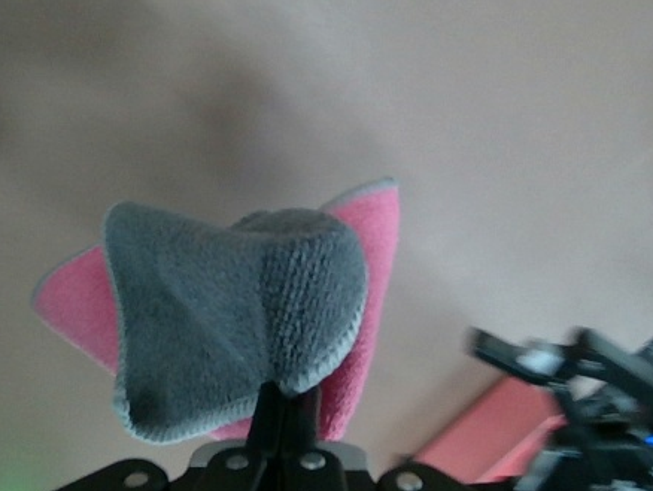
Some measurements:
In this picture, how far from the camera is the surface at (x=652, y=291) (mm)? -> Close to 1017 mm.
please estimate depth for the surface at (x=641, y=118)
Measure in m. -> About 0.73 m.
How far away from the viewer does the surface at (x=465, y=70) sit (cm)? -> Roughly 56 cm from the viewpoint.
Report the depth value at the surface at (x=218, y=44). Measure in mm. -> It's 434 mm away.
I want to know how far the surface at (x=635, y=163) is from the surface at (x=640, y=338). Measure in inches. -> About 19 in.
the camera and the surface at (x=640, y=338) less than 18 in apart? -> No.
